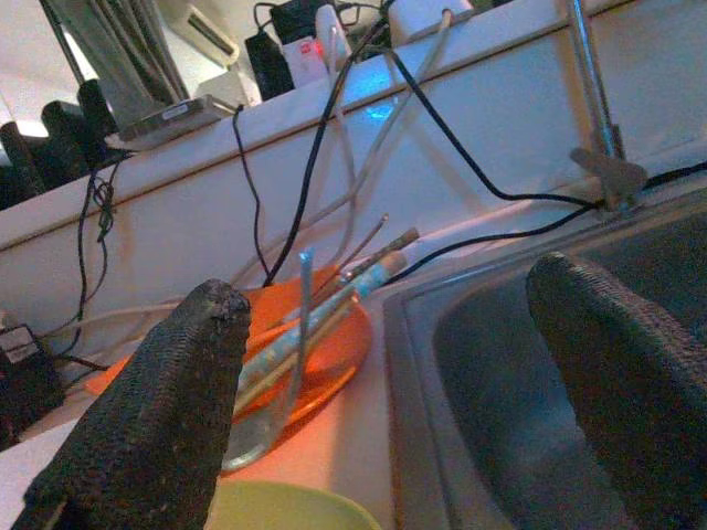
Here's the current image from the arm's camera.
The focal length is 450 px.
closer to camera (the spot at column 667, row 195 vs the spot at column 147, row 203): The spot at column 667, row 195
the spot at column 442, row 88 distance from lens: 46.3cm
the spot at column 105, row 272 camera distance: 53.3cm
the spot at column 578, row 23 camera range: 40.4cm
